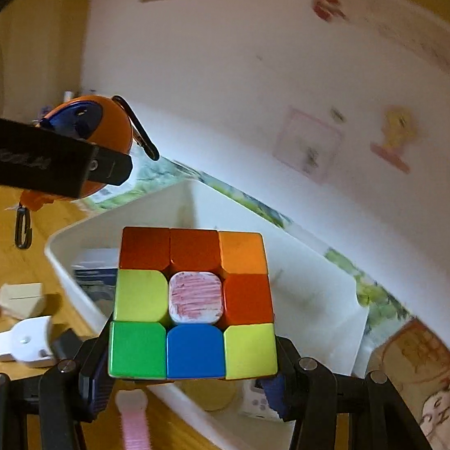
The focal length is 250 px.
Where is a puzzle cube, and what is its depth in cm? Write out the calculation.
Pixel: (193, 302)
Edges: (168, 297), (223, 297)
Span in pixels = 223 - 168 = 55 px
Actual span ~ 1.8 cm
Distance from the camera = focal length * actual span / span in pixels = 250 * 1.8 / 55 = 8.2 cm
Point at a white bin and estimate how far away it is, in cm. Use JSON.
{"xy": [315, 288], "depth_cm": 30.9}
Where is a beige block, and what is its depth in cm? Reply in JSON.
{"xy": [20, 300], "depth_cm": 24.3}
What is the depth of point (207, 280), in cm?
8.5
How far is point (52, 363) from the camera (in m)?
0.22
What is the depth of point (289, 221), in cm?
30.9
